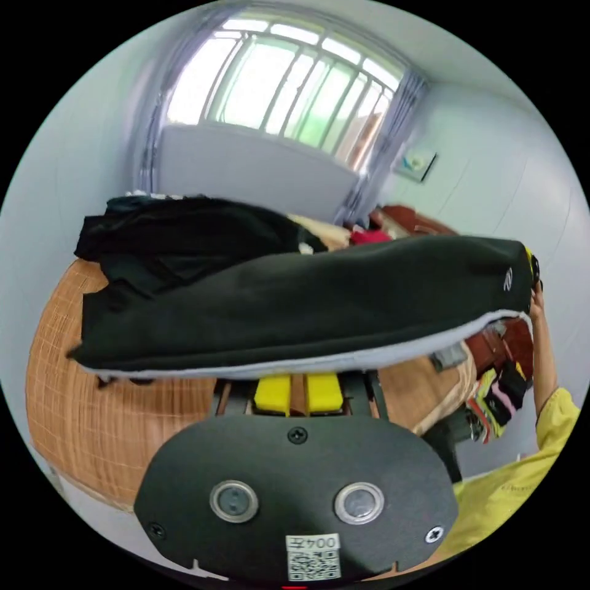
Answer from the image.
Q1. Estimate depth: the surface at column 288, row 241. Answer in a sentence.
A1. The surface at column 288, row 241 appears at a camera distance of 26.5 in.

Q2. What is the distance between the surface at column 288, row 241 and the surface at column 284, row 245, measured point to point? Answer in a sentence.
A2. The distance from the surface at column 288, row 241 to the surface at column 284, row 245 is 1.4 in.

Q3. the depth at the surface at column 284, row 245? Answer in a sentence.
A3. Relative to the camera, the surface at column 284, row 245 sits at a depth of 25.6 in.

